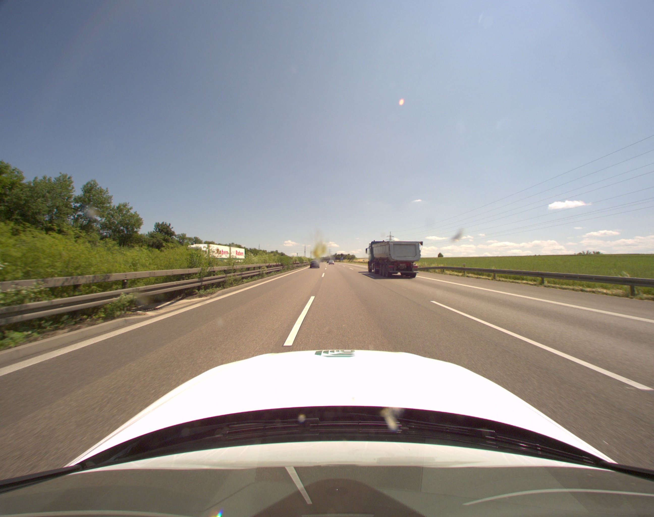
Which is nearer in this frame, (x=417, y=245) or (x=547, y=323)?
(x=547, y=323)

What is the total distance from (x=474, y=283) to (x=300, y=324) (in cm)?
1283

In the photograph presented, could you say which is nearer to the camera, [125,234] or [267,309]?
[267,309]

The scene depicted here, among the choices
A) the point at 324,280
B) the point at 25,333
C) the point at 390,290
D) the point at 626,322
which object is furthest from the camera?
the point at 324,280

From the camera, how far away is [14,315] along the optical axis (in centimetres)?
435

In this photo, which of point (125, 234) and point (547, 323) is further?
point (125, 234)

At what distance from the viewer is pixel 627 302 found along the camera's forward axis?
8070 mm

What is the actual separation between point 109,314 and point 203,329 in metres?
2.80

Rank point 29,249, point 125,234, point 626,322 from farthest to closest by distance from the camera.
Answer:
point 125,234 → point 626,322 → point 29,249

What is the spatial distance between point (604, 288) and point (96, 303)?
1836cm

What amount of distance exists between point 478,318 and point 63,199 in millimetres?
42907

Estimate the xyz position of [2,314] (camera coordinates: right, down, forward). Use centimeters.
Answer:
(-566, 98, 421)

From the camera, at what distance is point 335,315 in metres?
6.54

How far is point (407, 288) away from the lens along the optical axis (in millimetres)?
12297

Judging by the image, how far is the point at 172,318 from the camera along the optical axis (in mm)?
6485

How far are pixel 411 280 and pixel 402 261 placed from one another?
1.89 m

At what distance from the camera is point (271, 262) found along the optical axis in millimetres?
24600

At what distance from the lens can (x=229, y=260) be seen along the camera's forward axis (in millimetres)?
15724

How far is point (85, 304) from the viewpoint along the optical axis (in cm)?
562

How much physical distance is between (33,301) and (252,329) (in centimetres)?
411

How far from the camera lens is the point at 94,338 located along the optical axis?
4.90 m

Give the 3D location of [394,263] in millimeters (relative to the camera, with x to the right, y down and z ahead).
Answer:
(5077, 479, 19560)

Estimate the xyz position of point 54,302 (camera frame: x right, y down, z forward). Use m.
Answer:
(-5.59, 0.92, 4.95)
